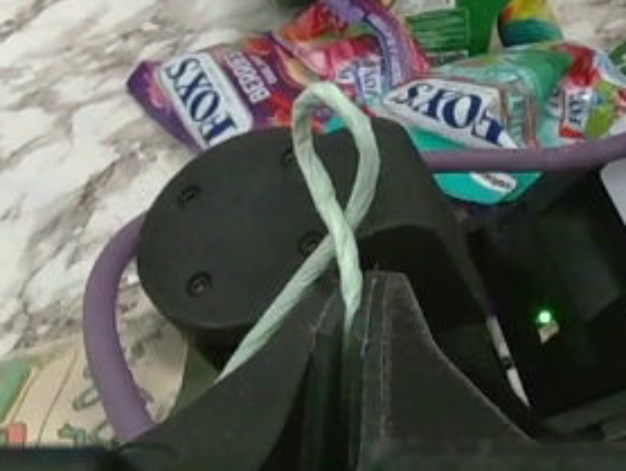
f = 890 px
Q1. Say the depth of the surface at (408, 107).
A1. 421 mm.

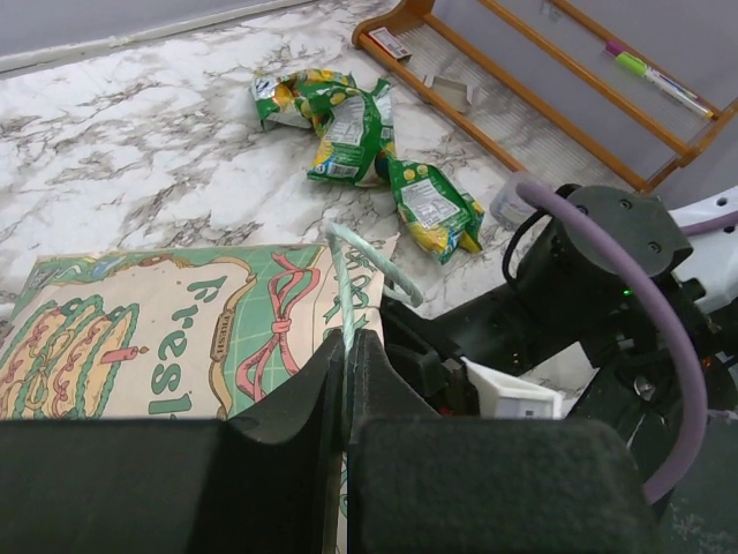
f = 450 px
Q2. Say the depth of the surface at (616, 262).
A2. 192 mm.

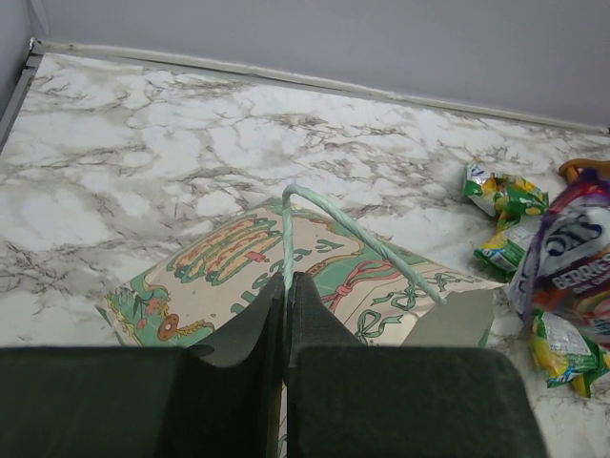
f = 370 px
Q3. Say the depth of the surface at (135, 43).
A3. 600 mm.

